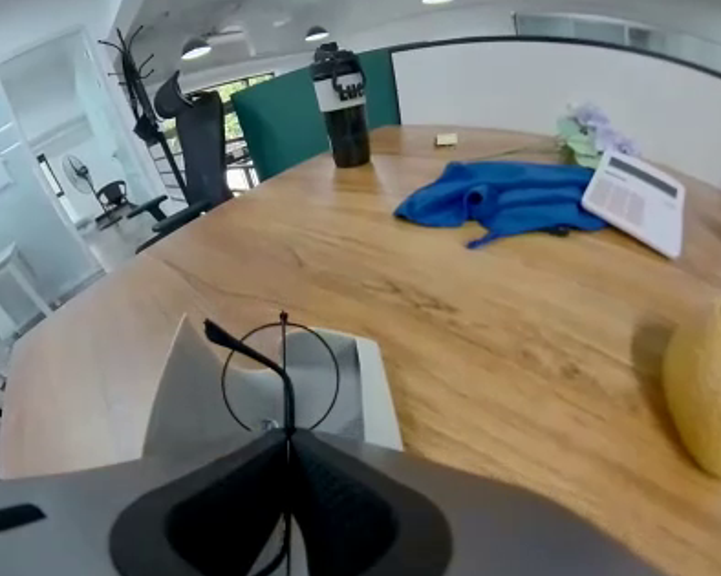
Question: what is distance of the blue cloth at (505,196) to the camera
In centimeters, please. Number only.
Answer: 29.3

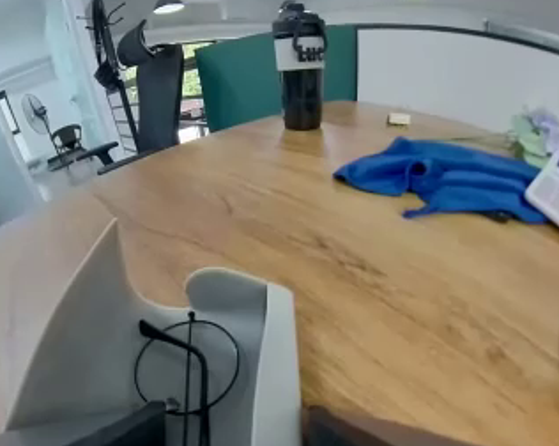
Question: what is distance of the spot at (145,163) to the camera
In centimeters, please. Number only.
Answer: 40.8

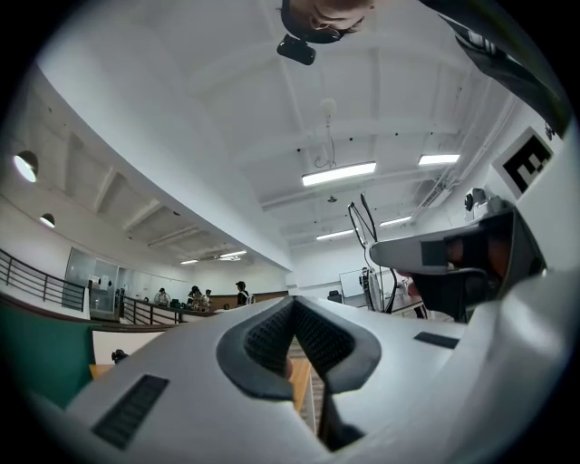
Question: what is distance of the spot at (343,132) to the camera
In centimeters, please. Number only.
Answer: 204.4

